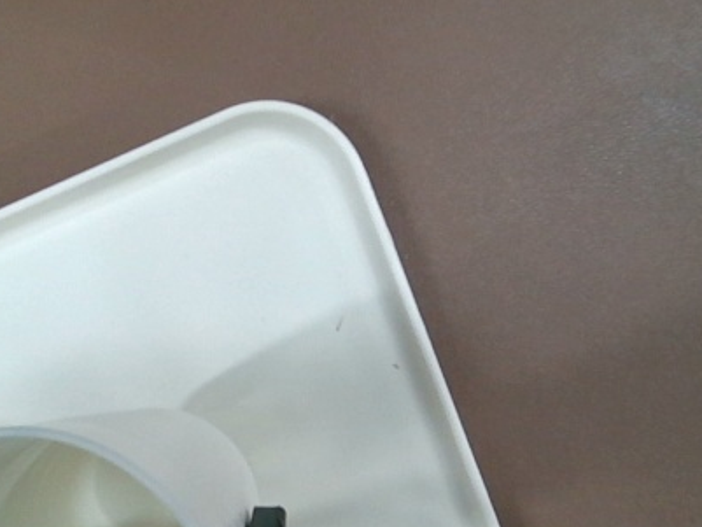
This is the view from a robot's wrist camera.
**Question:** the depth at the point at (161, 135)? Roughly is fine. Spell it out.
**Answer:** twenty-three centimetres

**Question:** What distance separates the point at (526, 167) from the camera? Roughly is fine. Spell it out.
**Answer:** twenty-two centimetres

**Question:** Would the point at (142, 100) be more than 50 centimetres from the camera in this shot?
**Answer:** nope

